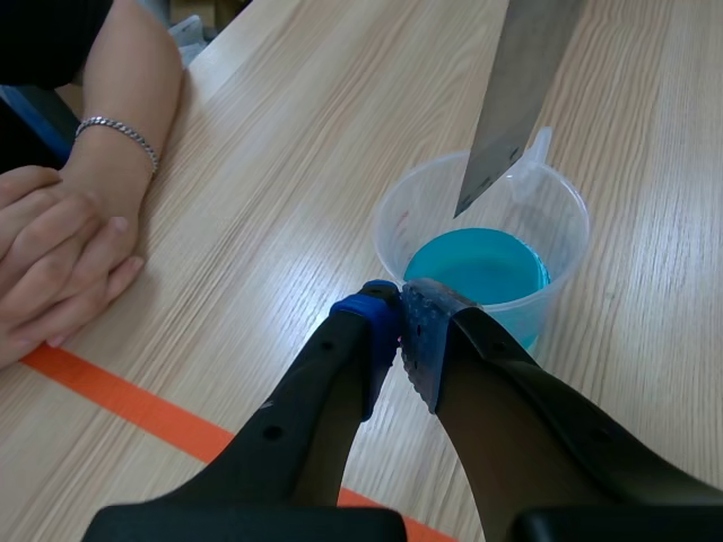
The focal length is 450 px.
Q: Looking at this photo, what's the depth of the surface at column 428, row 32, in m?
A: The surface at column 428, row 32 sits about 0.448 meters away.
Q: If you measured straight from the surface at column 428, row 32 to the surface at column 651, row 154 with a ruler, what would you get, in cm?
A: Around 25.4 centimeters.
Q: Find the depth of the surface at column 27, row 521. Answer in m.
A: 0.250 meters, roughly.
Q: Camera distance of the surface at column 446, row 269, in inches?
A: About 10.4 inches.
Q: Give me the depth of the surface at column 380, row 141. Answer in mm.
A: The surface at column 380, row 141 sits about 371 millimeters away.
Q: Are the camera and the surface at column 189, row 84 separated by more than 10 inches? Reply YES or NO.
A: YES
